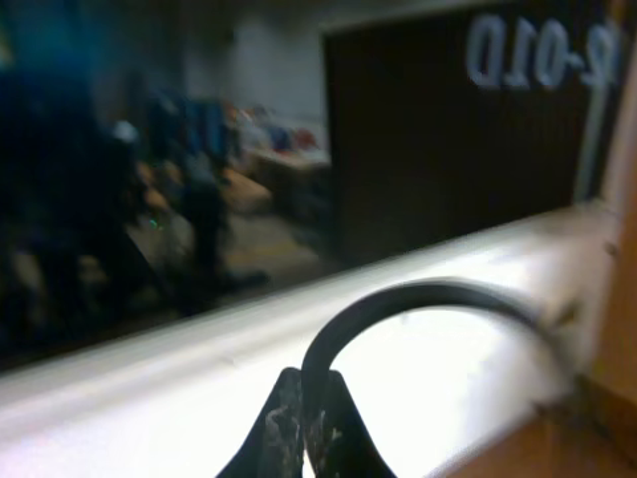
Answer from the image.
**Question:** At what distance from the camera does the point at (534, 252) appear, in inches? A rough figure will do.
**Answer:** Around 27 in.

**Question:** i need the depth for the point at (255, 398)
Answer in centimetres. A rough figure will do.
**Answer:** Roughly 45 cm from the viewpoint.

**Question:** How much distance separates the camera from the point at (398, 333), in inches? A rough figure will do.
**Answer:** Roughly 22 in.

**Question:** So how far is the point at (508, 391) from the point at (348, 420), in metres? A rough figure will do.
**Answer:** Around 0.82 m, point to point.

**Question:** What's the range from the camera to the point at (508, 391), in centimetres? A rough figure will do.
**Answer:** 78 cm from the camera.

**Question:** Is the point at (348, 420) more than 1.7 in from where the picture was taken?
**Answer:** yes

